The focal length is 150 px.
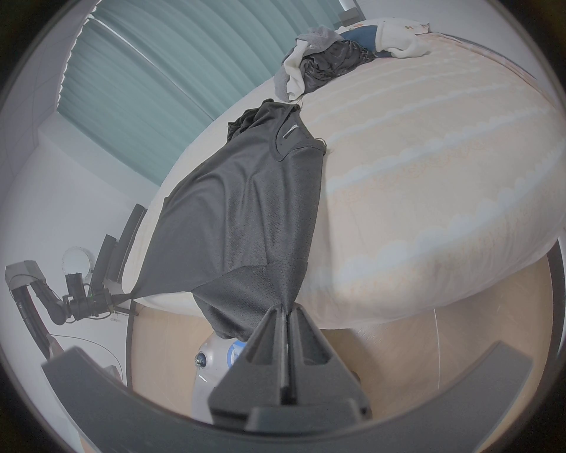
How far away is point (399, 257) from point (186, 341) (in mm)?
1189

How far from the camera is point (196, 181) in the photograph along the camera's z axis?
1.208 ft

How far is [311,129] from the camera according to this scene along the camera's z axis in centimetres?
20.7

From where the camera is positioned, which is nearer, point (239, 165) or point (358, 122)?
point (358, 122)

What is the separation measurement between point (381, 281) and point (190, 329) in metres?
1.126

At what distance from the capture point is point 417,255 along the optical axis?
0.081 metres

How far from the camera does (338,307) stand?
0.108m

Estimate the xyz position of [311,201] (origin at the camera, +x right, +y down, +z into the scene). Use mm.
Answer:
(25, -22, 130)

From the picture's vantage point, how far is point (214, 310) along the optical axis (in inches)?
5.95

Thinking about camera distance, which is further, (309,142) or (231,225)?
(231,225)

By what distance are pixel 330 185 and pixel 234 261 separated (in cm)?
12.3

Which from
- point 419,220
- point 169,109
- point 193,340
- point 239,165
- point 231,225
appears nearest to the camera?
point 419,220

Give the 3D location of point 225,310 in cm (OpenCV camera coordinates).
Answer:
(-5.6, 8.1, 13.3)

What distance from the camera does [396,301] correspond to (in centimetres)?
9.0

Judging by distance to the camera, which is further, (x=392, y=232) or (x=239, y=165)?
(x=239, y=165)

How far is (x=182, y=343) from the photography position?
2.447 feet

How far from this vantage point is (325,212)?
0.131 metres

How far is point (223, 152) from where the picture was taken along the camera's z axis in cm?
31.6

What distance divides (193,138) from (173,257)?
6.448 ft

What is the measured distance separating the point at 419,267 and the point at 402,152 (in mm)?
105

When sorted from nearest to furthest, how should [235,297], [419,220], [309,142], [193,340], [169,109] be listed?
[419,220] → [235,297] → [309,142] → [193,340] → [169,109]

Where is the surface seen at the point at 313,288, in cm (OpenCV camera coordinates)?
(2.5, 4.9, 11.4)

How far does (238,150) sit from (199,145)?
0.684 meters
